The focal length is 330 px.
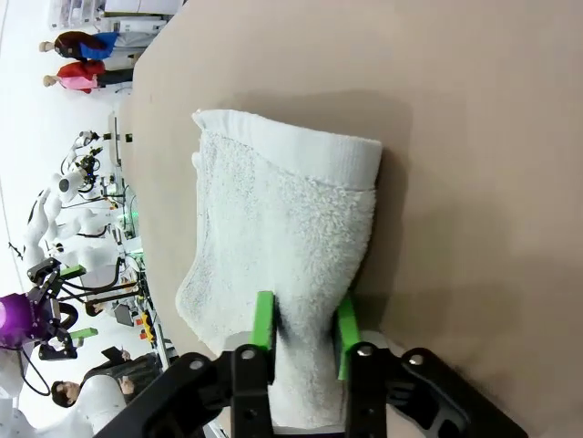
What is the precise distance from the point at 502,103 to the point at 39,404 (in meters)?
4.290

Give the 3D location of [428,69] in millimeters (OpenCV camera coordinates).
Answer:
(48, -55, 102)

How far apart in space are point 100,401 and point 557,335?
0.885m

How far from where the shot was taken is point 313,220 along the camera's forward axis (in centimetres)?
13.0

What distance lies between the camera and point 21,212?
12.071ft

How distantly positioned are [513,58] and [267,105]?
14.4 cm

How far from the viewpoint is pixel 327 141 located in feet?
0.389

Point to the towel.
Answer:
(283, 237)

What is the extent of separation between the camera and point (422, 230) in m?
0.117

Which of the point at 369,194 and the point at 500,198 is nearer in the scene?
the point at 500,198

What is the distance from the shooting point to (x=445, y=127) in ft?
0.333

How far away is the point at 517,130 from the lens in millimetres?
80

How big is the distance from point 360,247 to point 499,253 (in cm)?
5.3

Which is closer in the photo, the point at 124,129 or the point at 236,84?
the point at 236,84

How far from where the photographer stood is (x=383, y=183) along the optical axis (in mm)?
127

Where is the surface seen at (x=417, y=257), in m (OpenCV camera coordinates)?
(0.048, 0.013, 0.121)

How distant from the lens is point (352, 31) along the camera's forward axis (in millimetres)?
126

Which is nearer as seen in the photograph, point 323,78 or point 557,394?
point 557,394
